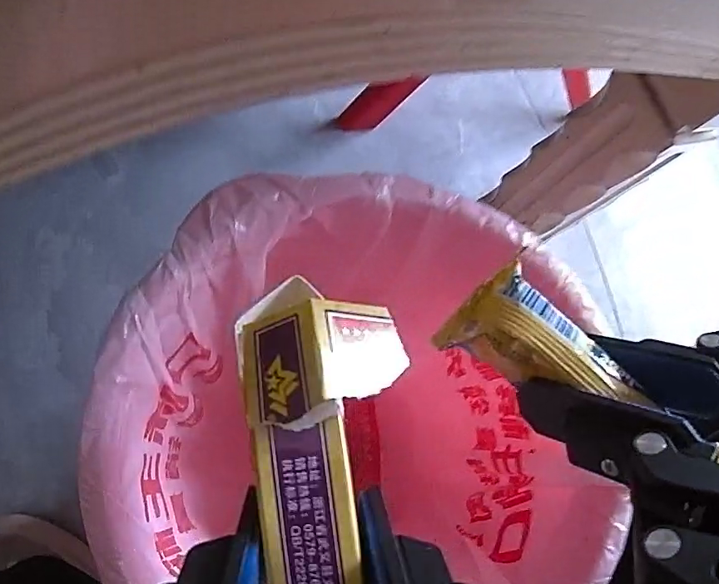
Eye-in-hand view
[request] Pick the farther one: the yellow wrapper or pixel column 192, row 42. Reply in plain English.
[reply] The yellow wrapper lies farther out.
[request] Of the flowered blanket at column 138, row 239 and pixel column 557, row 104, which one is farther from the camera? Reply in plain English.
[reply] I don't see the flowered blanket anywhere in the frame.
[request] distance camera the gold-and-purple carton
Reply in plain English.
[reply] The camera is 9.1 cm from the gold-and-purple carton.
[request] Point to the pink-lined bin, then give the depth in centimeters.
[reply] column 151, row 442, 22.7 cm
